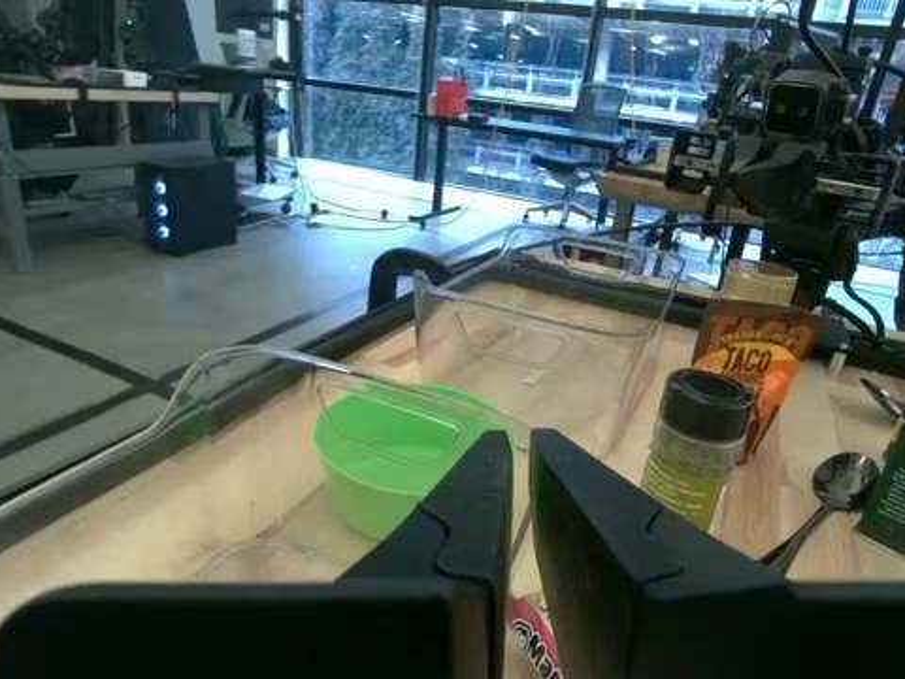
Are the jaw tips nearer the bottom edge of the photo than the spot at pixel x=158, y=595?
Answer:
No
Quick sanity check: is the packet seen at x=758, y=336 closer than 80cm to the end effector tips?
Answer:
Yes
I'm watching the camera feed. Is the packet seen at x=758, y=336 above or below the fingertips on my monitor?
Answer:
Above
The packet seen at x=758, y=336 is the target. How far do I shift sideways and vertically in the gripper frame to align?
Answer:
Right 18.1cm and down 7.8cm
